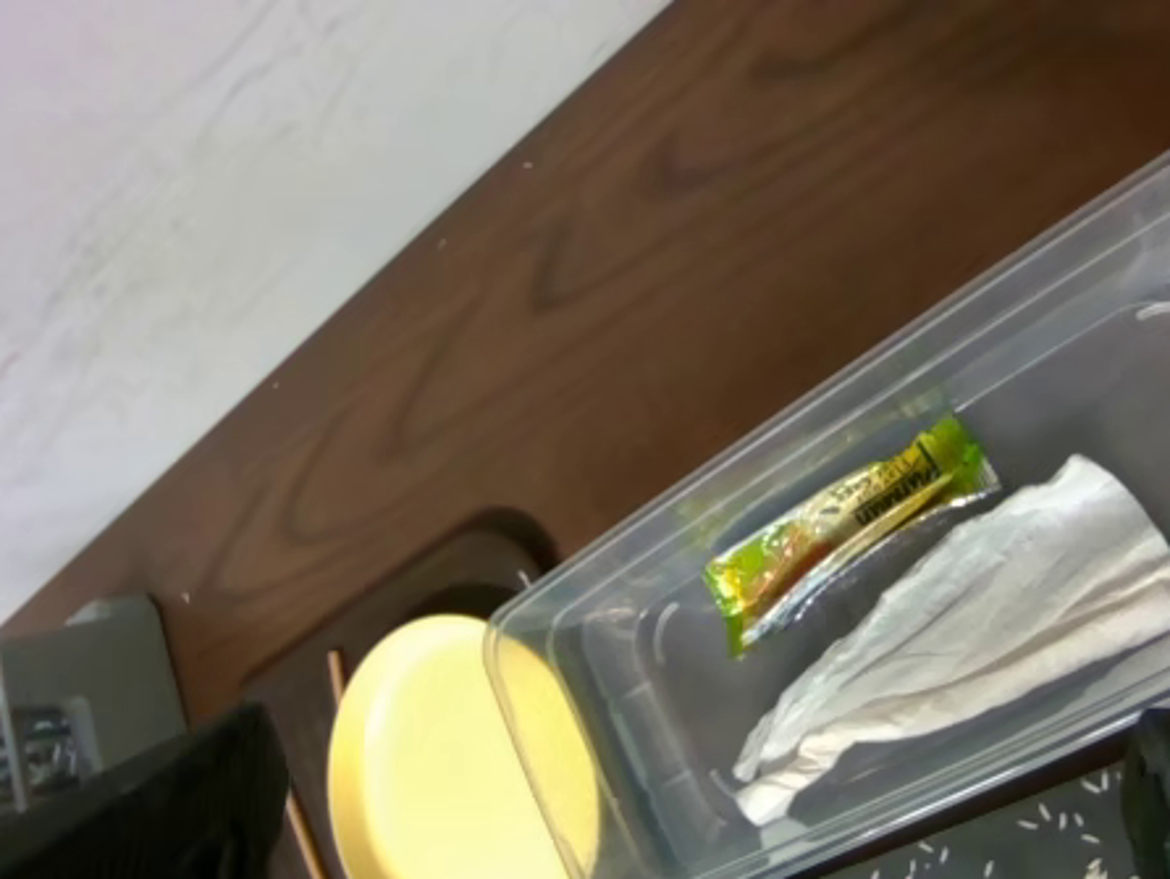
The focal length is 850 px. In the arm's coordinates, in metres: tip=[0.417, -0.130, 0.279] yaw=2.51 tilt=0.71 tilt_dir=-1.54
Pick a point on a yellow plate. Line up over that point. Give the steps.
Yellow plate: at (442, 838)
Going straight down, the gripper lands at: (1012, 628)
Gap right in the picture ≈ -0.306 m
Gap up in the picture ≈ -0.130 m
Picture right, in the arm's axes = (cos(yaw), sin(yaw)) = (cos(2.51), sin(2.51)) = (-0.807, 0.590)
Picture up, in the arm's axes = (-sin(yaw), cos(yaw)) = (-0.590, -0.807)
Move = gap right × picture right + gap up × picture up = -0.306 × (-0.807, 0.590) + (-0.130) × (-0.590, -0.807) = (0.324, -0.076) m
Target = tip + move = (0.417, -0.130) + (0.324, -0.076) = (0.741, -0.206) m
Length of the move = √(0.324² + (-0.076)²) = 0.333 m
Lined up already (within 0.02 m)? 0.333 ≥ 0.02, so no
